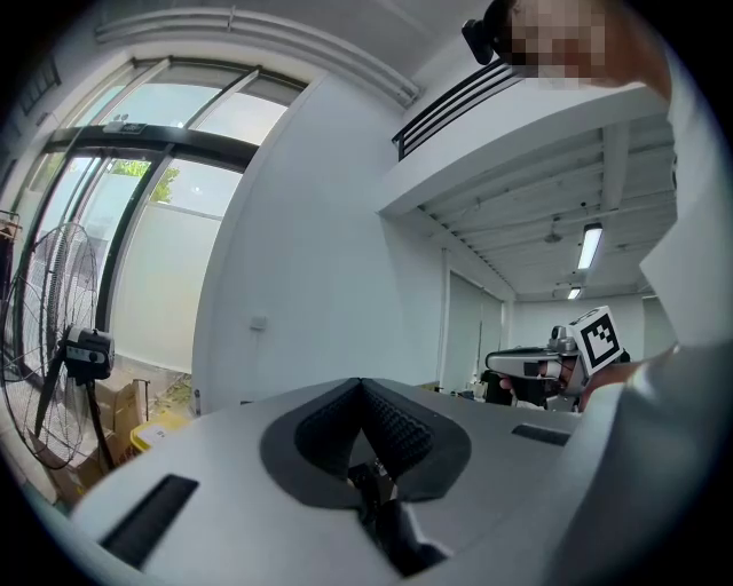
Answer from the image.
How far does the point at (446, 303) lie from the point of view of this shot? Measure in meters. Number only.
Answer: 2.14
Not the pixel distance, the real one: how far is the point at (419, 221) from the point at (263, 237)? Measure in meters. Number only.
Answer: 1.70
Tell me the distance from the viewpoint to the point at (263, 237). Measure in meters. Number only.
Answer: 1.02
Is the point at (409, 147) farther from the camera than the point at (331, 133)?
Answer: Yes
